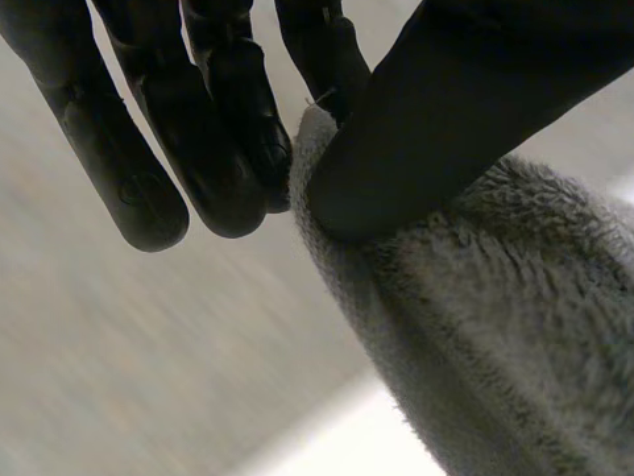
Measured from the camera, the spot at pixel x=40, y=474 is 53.5 centimetres away.
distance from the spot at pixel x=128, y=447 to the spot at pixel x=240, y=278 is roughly 22.4 centimetres
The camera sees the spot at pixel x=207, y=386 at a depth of 58.3 centimetres.
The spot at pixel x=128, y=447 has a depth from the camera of 56.0 centimetres.
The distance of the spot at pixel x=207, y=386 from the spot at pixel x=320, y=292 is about 17.1 centimetres.
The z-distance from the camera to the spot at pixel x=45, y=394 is 53.4 centimetres.
